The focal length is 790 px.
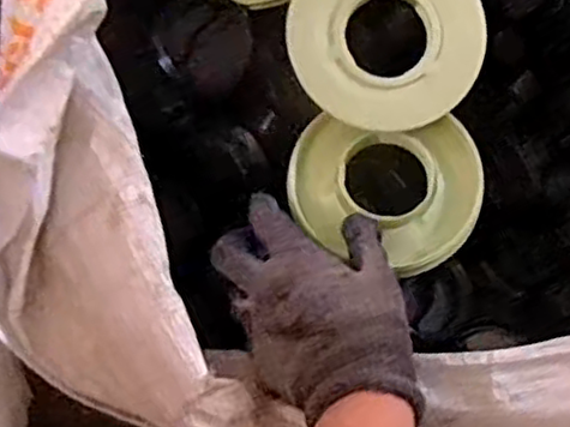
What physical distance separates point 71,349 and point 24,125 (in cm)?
13.5

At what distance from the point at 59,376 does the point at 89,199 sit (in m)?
0.105

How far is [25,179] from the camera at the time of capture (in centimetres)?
47.9

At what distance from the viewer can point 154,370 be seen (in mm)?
457

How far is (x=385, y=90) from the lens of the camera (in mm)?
529

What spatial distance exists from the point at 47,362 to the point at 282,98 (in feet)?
0.727

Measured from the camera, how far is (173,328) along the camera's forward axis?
1.463ft

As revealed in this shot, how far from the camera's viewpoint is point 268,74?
55.9 cm

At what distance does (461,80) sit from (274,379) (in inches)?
9.21

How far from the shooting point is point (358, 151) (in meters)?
0.535

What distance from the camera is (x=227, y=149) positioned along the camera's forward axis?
0.550 meters

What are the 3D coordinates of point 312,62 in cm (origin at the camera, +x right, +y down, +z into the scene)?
(2.0, -10.0, 52.7)

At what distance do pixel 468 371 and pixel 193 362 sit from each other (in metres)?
0.161

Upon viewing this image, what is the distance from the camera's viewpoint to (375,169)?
537 mm

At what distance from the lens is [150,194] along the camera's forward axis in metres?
0.486

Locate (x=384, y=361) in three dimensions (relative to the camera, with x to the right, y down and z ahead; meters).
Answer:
(0.052, 0.076, 0.406)

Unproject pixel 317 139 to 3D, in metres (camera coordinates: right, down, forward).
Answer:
(0.024, -0.050, 0.541)
